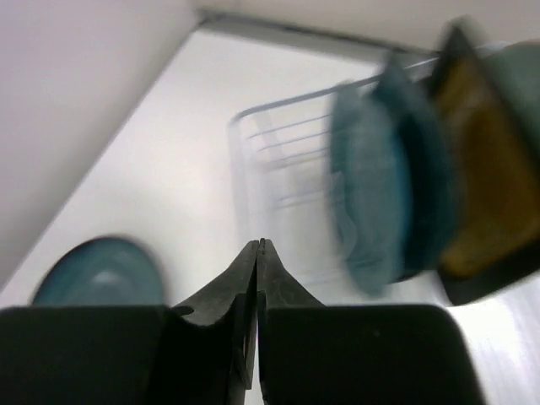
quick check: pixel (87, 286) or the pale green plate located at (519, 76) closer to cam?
The pale green plate located at (519, 76) is closer.
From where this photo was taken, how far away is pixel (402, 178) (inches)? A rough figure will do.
Somewhere near 9 inches.
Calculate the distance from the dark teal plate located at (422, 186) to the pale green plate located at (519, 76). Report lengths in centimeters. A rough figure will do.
That's roughly 9 centimeters.
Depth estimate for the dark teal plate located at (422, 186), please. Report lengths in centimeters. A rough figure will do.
Somewhere near 23 centimeters.
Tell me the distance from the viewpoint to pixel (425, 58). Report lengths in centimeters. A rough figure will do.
Approximately 51 centimeters.
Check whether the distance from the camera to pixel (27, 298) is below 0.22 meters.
no
